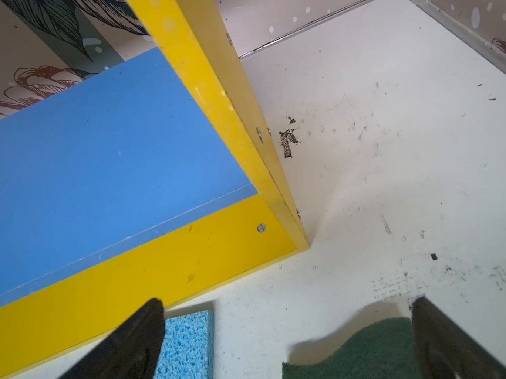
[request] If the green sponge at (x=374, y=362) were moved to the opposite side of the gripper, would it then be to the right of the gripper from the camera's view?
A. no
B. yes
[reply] A
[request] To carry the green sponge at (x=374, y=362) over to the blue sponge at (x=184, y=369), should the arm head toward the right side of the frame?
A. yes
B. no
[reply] B
